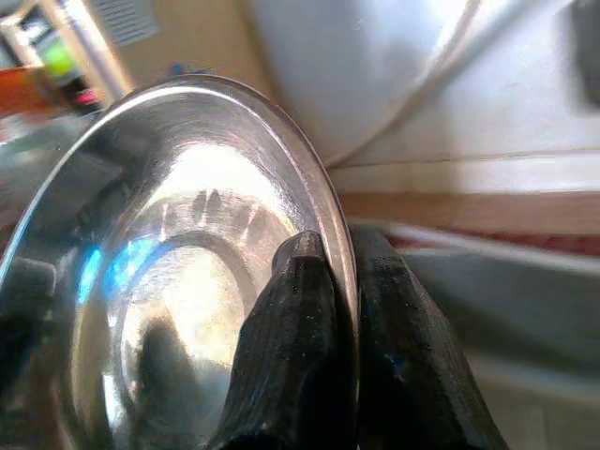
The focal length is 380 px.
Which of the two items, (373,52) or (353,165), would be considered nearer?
(373,52)

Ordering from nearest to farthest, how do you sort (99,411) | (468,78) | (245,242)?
(245,242) → (99,411) → (468,78)

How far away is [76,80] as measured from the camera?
0.321 metres

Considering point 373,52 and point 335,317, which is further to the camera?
point 373,52

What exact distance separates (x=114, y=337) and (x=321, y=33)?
0.330 metres

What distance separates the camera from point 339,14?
352 mm

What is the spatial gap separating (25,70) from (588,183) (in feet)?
1.635

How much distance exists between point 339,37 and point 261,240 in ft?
1.003

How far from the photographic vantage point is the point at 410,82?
1.145ft

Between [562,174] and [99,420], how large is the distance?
37.6 centimetres

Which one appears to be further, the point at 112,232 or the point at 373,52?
the point at 373,52

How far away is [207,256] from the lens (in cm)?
13.9

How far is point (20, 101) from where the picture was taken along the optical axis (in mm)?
324

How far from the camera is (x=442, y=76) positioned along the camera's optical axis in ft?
1.084

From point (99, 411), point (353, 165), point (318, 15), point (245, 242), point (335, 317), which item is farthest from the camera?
point (353, 165)

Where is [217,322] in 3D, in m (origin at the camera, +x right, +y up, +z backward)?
(-0.027, -0.036, -0.129)

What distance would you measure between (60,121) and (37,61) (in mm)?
53

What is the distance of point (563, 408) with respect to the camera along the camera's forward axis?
0.324 meters

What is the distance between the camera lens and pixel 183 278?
14.5cm

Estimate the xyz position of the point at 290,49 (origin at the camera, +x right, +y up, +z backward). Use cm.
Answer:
(-0.8, 18.1, -40.2)

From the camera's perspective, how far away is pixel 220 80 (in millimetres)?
113

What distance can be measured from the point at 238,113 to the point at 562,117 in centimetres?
30.5

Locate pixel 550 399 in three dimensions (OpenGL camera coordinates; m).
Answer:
(0.226, -0.161, -0.332)
